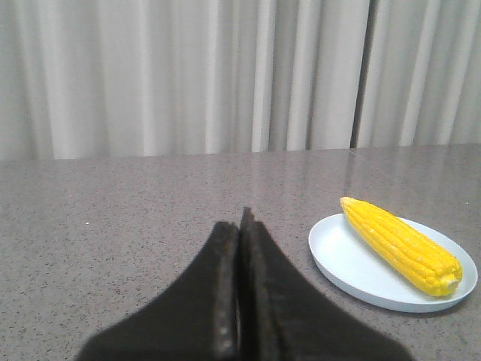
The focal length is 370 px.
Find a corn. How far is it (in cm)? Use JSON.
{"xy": [428, 266], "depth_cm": 37.8}
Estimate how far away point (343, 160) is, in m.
0.796
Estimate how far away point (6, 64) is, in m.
0.696
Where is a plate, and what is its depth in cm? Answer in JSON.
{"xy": [346, 259], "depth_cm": 44.3}
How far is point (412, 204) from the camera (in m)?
0.598
